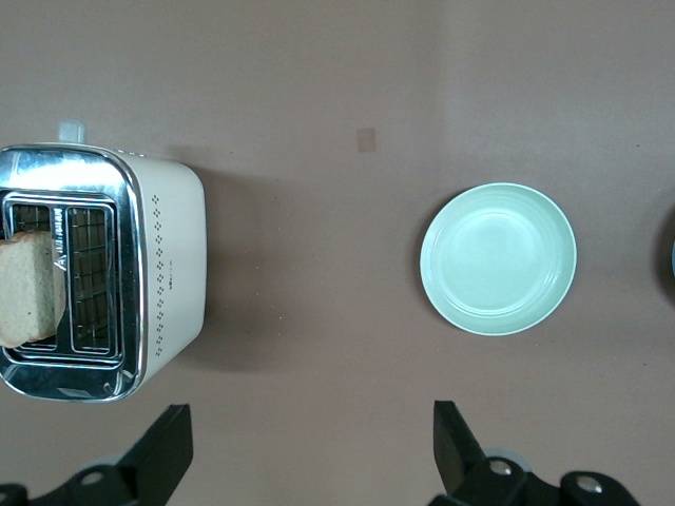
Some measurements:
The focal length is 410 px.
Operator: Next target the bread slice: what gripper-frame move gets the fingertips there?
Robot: Move the gripper 27.7 cm left, 0.6 cm up and 21.3 cm forward.
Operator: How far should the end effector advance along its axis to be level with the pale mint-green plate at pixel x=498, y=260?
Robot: Approx. 37.5 cm.
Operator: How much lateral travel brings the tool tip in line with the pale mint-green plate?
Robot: Something like 21.6 cm right.
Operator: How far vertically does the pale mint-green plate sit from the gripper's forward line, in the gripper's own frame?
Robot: Approximately 2.5 cm up.
